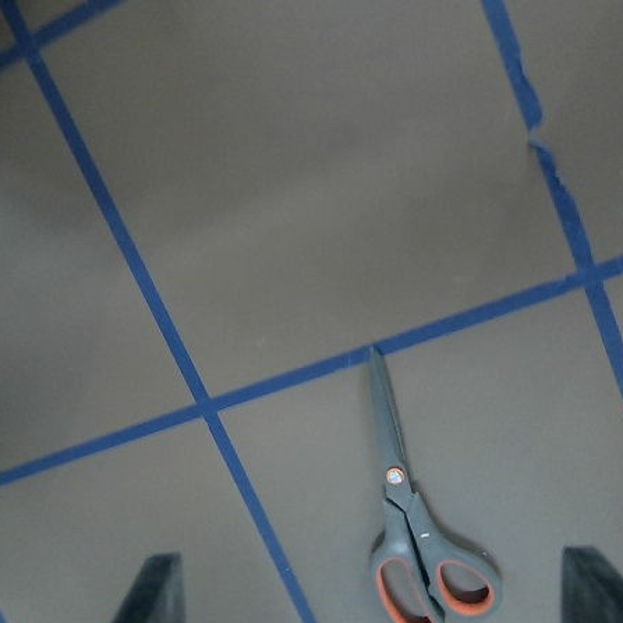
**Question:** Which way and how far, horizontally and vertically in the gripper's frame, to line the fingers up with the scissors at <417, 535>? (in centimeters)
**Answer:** right: 4.5 centimeters / down: 8.8 centimeters

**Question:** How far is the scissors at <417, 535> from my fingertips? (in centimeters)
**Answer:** roughly 24.9 centimeters

